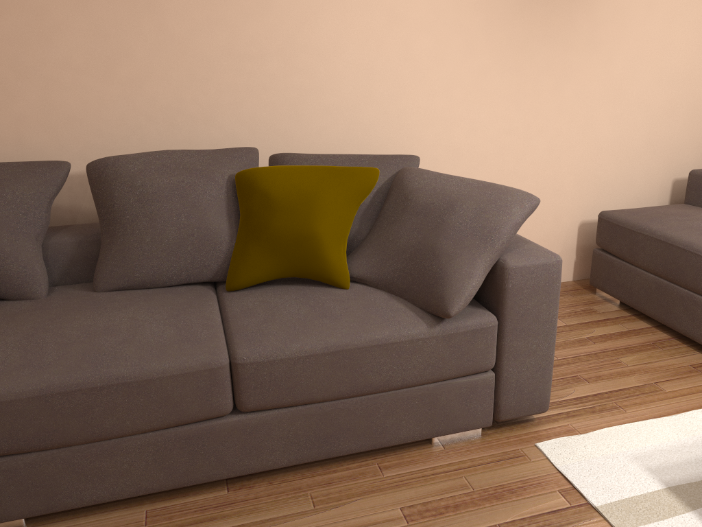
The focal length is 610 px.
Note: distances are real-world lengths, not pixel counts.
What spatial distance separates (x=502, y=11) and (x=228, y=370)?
2.59 meters

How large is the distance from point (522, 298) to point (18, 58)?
2.55 m

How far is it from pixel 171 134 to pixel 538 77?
2158mm

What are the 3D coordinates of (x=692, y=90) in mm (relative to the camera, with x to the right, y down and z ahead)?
(2228, -1128, 3963)

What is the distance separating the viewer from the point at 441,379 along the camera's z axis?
234cm

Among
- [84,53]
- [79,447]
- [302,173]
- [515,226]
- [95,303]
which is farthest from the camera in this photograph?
[84,53]

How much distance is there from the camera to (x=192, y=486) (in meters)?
2.27

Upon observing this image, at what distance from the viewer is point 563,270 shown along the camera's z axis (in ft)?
13.5

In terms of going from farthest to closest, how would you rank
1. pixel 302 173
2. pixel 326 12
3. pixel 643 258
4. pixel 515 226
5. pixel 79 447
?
pixel 643 258, pixel 326 12, pixel 302 173, pixel 515 226, pixel 79 447

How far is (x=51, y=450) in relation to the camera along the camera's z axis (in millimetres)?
2006

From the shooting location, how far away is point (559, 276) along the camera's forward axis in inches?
92.5

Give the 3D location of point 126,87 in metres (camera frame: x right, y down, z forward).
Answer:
(-1.13, -0.88, 3.05)

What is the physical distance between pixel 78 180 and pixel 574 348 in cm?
273

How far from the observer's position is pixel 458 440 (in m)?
2.49

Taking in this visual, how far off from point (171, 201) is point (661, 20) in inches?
124

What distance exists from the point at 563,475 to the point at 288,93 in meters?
2.28

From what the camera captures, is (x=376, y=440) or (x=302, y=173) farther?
(x=302, y=173)

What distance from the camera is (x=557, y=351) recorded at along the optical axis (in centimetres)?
320

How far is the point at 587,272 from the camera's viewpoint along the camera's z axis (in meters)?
4.18

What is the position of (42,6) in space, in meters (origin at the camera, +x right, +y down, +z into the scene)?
(-1.44, -1.20, 2.85)

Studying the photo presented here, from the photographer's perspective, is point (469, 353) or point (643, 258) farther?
point (643, 258)

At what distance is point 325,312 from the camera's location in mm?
2340
